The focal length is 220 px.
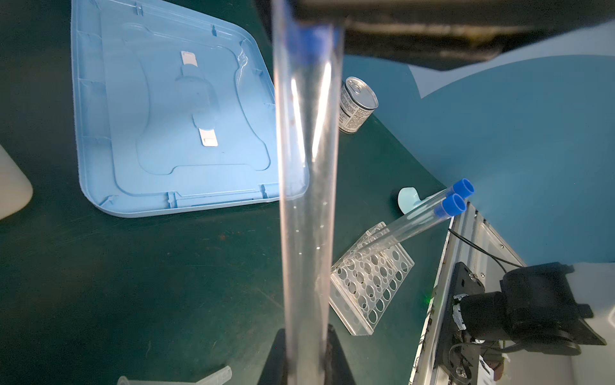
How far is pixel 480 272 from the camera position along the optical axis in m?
0.444

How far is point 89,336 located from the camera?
0.168 metres

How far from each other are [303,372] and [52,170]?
0.916ft

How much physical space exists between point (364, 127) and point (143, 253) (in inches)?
17.78

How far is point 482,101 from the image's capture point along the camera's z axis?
440 millimetres

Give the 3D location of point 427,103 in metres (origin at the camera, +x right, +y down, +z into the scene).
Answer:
(0.286, -0.234, 0.492)

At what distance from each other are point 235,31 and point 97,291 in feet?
1.361

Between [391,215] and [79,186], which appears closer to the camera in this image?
[79,186]

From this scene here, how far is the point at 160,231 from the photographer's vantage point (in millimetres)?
219

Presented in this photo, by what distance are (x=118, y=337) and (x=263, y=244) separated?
5.73 inches

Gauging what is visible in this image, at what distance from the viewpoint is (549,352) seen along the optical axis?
0.248m

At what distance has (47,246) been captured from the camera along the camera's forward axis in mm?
178

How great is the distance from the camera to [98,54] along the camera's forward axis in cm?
25.7

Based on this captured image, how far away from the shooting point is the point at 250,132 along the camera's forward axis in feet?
1.039

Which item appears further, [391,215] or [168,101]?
[391,215]

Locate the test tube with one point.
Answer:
(306,200)

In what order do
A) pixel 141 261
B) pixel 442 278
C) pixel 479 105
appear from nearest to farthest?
pixel 141 261 < pixel 442 278 < pixel 479 105

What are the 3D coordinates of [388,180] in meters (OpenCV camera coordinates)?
(0.173, -0.062, 0.433)
